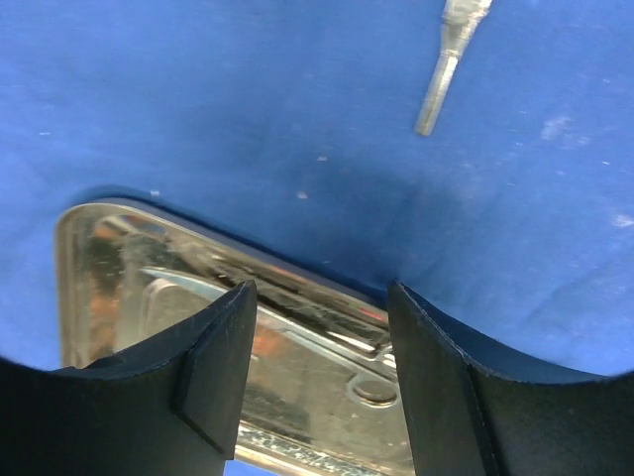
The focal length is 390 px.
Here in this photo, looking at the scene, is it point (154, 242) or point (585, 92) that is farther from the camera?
point (154, 242)

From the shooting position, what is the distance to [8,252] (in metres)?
0.183

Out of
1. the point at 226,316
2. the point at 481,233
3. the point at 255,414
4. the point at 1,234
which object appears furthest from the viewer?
the point at 255,414

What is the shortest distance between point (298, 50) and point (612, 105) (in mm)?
90

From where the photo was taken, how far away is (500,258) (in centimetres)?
13.9

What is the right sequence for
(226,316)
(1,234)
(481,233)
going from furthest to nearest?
(1,234), (481,233), (226,316)

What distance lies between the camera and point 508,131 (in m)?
0.115

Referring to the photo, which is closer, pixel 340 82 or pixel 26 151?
pixel 340 82

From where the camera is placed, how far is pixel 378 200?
0.134 meters

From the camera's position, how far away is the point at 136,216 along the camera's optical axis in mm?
154

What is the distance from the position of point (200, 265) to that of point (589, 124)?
0.147 m

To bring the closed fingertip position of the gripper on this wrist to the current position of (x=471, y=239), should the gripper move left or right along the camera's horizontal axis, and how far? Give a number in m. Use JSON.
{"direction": "right", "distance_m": 0.053}

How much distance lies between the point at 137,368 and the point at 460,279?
11.5cm

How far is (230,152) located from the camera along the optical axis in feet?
0.436

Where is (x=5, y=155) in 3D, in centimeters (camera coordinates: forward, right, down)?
(15.0, -12.4, -3.5)

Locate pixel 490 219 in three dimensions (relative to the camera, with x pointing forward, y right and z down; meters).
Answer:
(0.132, 0.056, -0.008)

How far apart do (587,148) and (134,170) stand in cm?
15.1

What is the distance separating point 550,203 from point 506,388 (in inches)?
3.67

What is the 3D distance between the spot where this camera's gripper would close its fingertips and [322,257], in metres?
0.013

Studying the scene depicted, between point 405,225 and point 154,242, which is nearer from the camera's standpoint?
point 405,225

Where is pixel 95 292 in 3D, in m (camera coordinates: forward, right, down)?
(0.189, -0.112, 0.023)

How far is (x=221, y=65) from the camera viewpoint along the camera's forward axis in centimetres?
11.8

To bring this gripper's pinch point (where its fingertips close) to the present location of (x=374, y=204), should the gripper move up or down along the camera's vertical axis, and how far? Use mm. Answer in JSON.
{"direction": "up", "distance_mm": 32}

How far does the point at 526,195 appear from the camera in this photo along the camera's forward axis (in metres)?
0.125

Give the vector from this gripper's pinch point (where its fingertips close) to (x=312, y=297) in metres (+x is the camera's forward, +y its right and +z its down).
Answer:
(0.015, -0.004, 0.004)

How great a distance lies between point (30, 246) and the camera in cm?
17.8

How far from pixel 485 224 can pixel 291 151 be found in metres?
0.070
